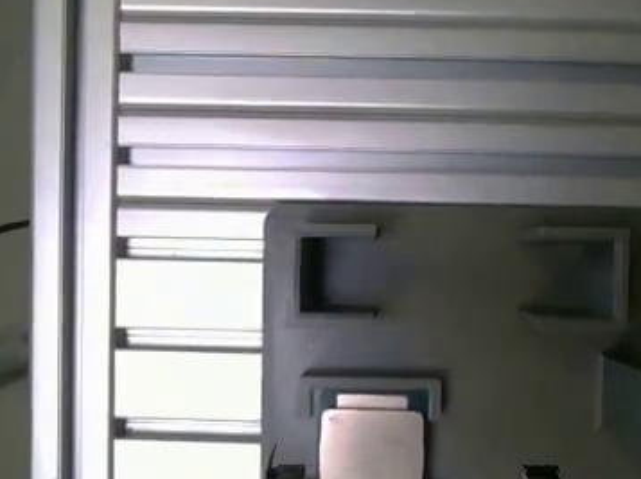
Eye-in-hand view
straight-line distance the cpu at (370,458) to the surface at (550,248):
114 mm.
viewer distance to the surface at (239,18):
311 mm.
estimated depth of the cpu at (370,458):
282 mm.
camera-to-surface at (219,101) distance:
311 mm.
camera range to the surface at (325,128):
307 mm.
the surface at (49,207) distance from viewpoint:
313 mm.
